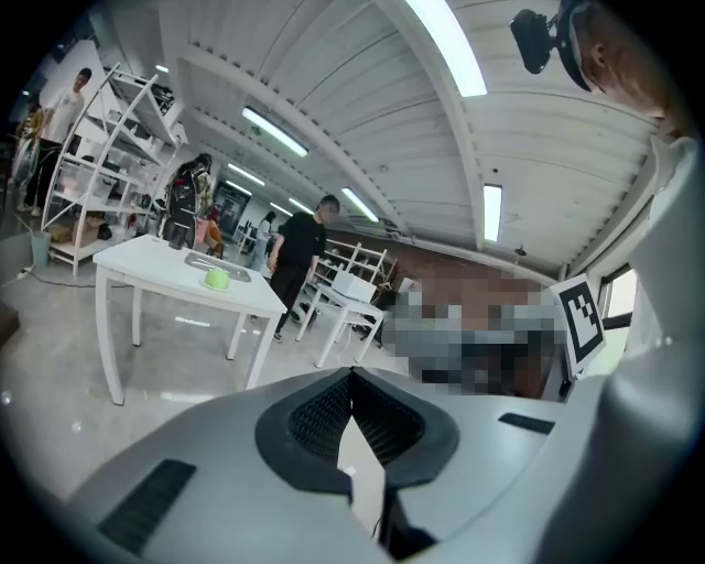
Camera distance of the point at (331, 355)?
203.2 cm
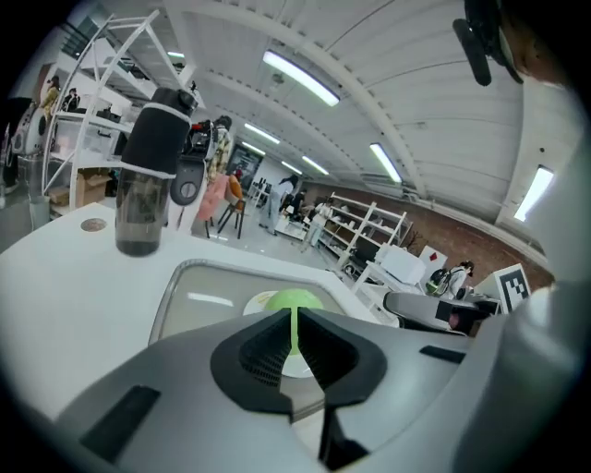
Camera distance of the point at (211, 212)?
168.7 cm
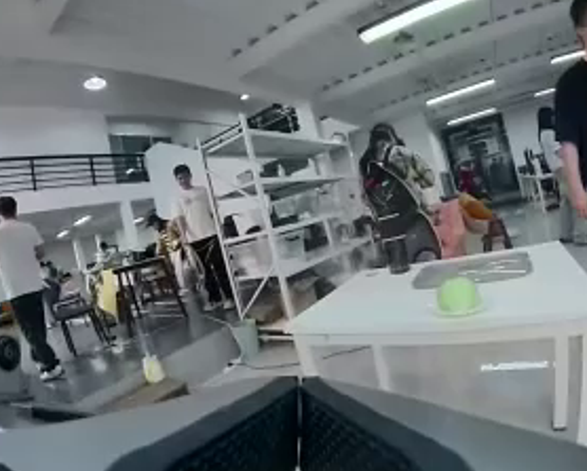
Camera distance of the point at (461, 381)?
153.4 cm
